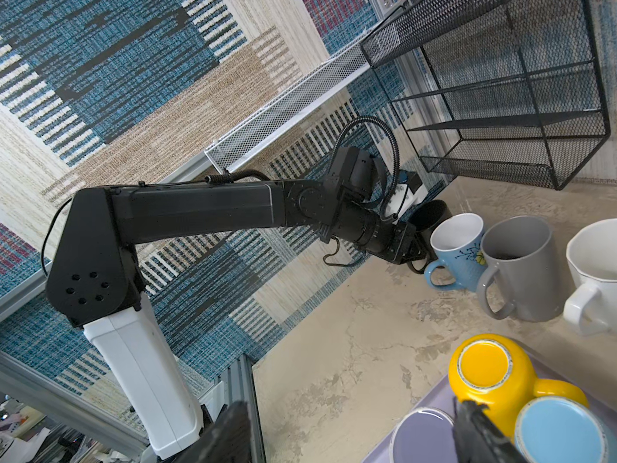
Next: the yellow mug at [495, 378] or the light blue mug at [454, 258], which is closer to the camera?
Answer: The yellow mug.
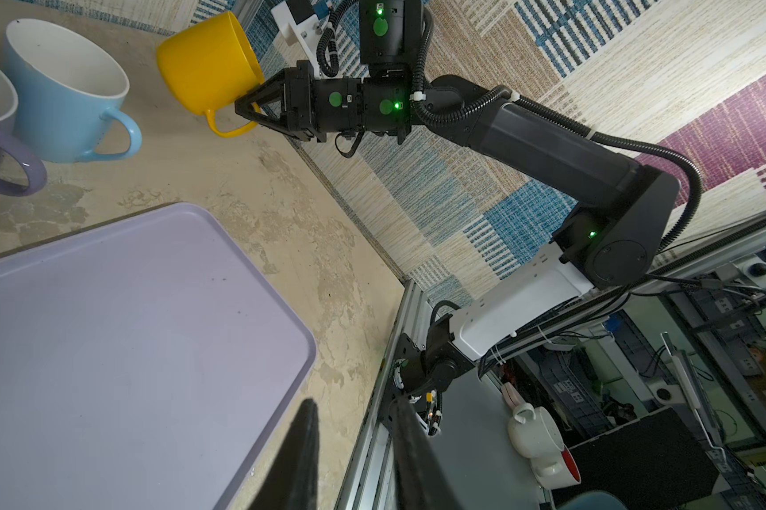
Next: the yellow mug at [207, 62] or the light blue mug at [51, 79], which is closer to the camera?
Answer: The light blue mug.
